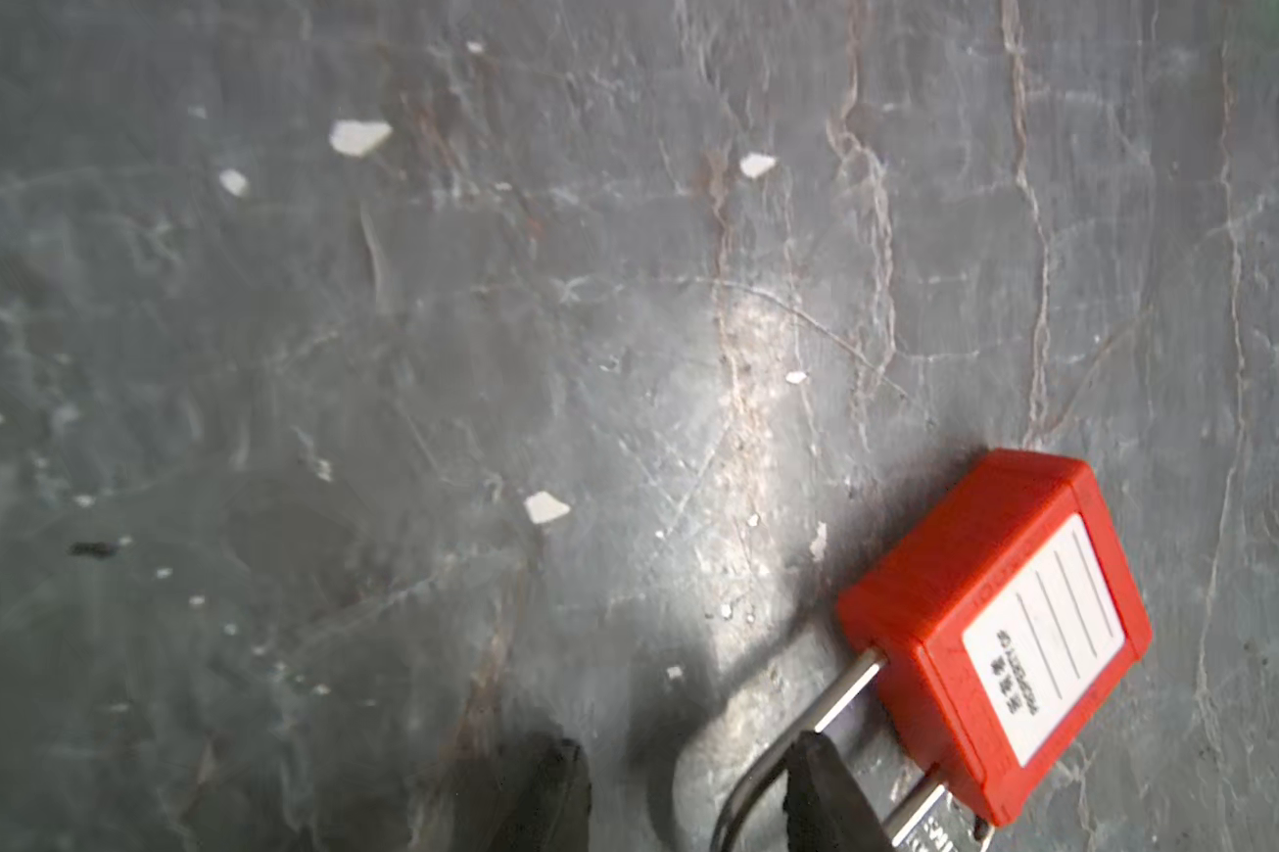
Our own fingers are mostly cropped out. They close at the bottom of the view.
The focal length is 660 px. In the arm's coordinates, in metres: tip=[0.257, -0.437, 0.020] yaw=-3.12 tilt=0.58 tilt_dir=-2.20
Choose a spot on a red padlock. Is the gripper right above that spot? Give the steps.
Red padlock: at (993, 621)
Where the gripper would land: (660, 760)
Gap right in the image ~ 0.047 m
Gap up in the image ~ 0.019 m
Image right, in the arm's axes = (cos(yaw), sin(yaw)) = (cos(-3.12), sin(-3.12)) = (-1.000, -0.022)
Image up, in the arm's axes = (-sin(yaw), cos(yaw)) = (0.022, -1.000)
Move = gap right * image right + gap up * image up = 0.047 * (-1.000, -0.022) + 0.019 * (0.022, -1.000) = (-0.047, -0.020) m
Target = tip + move = (0.257, -0.437) + (-0.047, -0.020) = (0.210, -0.457) m
Length of the move = sqrt((-0.047)**2 + (-0.020)**2) = 0.051 m
Lined up (within 0.02 m)? 0.051 >= 0.02, so no
